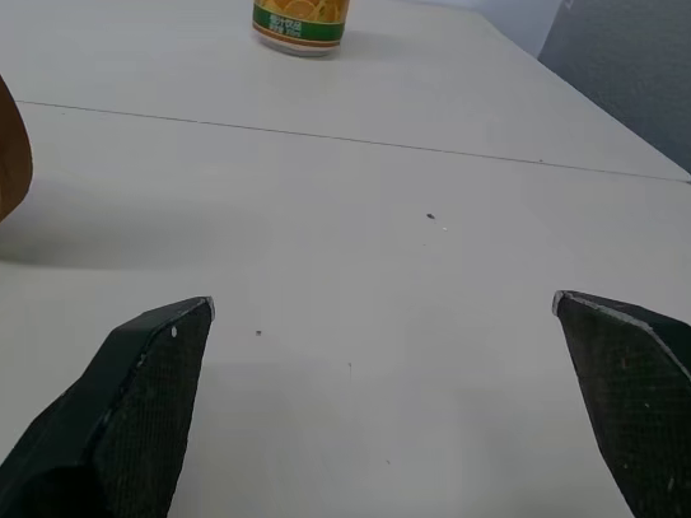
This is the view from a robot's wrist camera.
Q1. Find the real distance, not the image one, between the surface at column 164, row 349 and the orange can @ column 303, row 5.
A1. 32.0cm

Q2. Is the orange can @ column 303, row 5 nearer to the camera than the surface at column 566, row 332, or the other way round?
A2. the surface at column 566, row 332

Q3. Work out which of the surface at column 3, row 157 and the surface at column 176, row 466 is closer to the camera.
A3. the surface at column 176, row 466

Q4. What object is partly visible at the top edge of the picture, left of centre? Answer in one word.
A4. Can

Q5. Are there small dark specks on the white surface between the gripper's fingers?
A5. Yes, there are.

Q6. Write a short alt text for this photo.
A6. A robot gripper's two dark fingers reach over a mostly bare white surface, with a couple of items cut off at the picture's edges.

